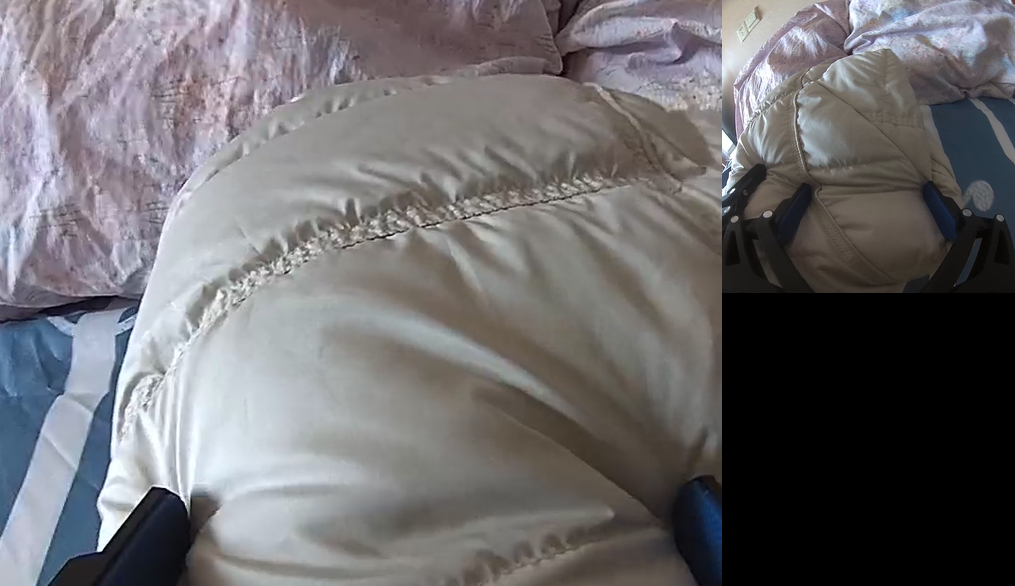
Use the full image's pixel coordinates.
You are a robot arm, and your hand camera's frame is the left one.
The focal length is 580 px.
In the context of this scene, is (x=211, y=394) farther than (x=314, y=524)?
Yes

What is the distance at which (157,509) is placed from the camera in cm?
10.1

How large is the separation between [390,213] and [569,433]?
0.064m

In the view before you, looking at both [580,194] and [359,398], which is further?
[580,194]

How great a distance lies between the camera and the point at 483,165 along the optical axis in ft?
0.437

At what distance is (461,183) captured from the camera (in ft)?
0.434

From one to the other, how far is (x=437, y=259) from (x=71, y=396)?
22.5 centimetres

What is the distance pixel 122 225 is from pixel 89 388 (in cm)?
8.2

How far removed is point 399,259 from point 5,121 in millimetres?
269

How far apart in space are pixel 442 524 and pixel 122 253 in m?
0.237

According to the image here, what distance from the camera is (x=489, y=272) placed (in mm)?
118

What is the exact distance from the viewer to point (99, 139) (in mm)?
263

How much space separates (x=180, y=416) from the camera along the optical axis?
5.08 inches

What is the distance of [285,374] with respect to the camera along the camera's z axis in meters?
0.116

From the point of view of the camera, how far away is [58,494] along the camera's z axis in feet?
0.709

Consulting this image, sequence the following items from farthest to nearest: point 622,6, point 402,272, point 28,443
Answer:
point 622,6
point 28,443
point 402,272

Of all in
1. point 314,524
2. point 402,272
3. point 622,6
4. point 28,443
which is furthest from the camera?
point 622,6

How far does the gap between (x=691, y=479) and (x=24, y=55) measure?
35.3 cm

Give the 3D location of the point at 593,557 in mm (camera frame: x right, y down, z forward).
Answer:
(40, 46, 88)

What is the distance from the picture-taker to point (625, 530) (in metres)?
0.092

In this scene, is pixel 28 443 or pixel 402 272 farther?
pixel 28 443

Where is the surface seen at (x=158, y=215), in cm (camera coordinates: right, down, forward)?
(-9.8, -3.8, 26.7)

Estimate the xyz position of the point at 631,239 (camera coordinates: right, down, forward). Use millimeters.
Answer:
(59, -12, 118)
